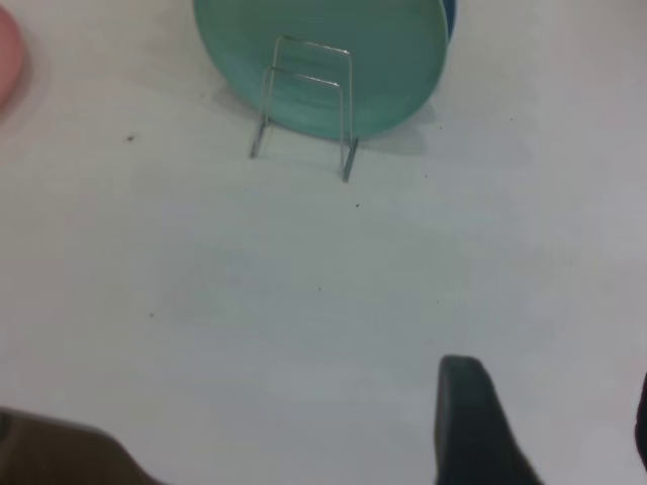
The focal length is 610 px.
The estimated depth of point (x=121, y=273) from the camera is 470mm.
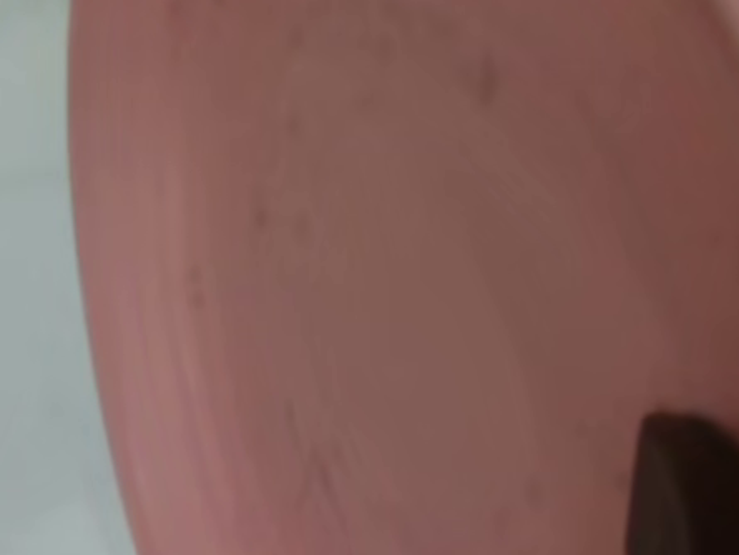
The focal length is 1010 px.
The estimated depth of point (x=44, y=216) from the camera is 349mm.
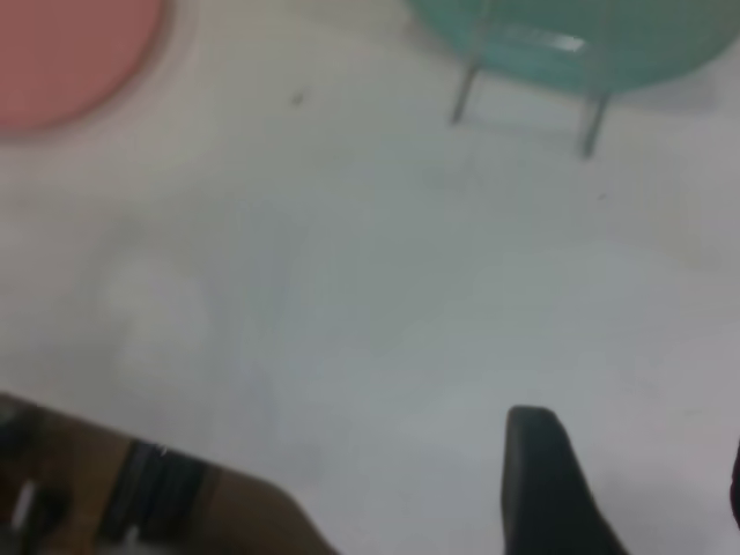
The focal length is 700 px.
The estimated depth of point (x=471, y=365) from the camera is 399mm.
